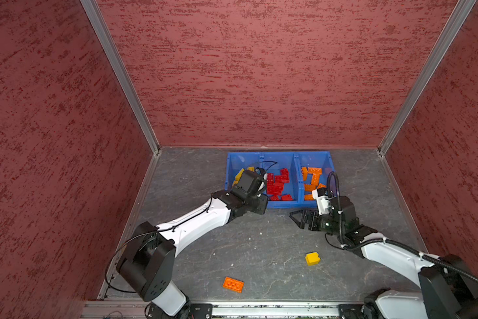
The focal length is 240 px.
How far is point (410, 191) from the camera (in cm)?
106.2
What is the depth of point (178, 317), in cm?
66.1
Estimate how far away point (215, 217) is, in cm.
56.7
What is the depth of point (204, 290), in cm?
81.4
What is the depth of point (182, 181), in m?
1.111
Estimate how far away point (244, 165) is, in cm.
114.4
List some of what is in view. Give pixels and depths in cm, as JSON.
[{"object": "orange brick", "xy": [236, 285], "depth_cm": 81.0}]
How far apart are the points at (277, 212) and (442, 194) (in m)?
0.619
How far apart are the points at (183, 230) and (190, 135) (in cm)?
81.3
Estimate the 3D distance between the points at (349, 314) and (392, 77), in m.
0.894
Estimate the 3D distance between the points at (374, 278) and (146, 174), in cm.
110.2
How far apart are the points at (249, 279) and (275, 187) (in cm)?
39.7
